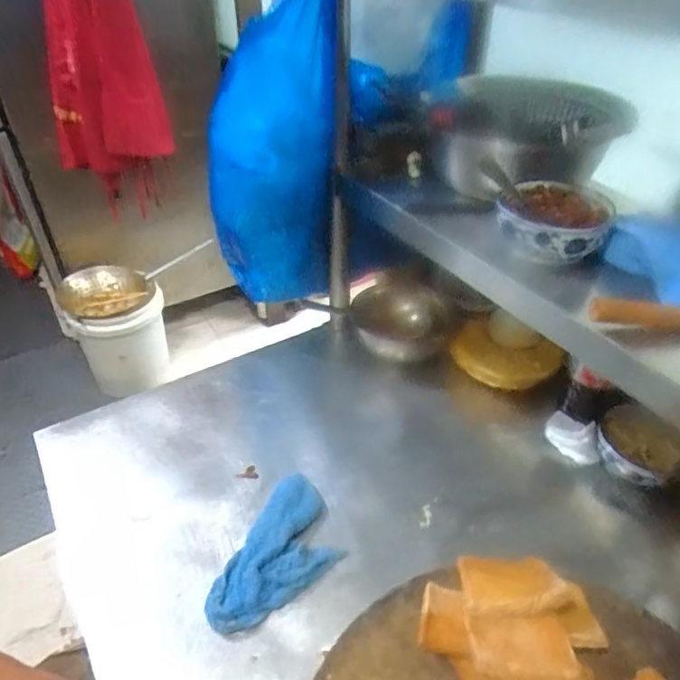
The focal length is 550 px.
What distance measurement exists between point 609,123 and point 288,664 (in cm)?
69.7

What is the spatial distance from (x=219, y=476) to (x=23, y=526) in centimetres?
112.2

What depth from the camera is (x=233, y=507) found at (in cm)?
71.2

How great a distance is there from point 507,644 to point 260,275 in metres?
0.625

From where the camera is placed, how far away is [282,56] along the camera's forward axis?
27.12 inches

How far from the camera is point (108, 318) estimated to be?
66.70 inches

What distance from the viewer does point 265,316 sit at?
7.093 feet

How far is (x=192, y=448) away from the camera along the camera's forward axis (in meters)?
0.791

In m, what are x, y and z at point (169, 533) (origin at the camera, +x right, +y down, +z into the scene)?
(-0.215, 0.244, 0.688)

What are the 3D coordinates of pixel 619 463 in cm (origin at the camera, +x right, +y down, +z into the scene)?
(36.7, 16.2, 71.7)

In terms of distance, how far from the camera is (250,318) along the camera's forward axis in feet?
7.187

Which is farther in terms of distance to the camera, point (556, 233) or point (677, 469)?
point (677, 469)

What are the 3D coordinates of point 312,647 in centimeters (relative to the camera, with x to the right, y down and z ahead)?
(-3.0, 33.1, 58.8)

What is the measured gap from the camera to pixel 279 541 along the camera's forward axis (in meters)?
0.669

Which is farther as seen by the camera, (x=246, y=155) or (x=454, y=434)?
(x=454, y=434)

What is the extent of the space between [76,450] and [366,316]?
19.93 inches

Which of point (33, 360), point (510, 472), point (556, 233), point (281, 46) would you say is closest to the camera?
point (556, 233)

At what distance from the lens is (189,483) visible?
2.427 ft

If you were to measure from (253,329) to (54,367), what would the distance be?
72.0 cm

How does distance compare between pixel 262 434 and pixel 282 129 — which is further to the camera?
pixel 262 434

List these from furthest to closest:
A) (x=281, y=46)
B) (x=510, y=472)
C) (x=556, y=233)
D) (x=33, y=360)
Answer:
(x=33, y=360) → (x=510, y=472) → (x=281, y=46) → (x=556, y=233)

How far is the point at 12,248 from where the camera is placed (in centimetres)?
229.8

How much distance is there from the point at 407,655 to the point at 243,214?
2.006 ft
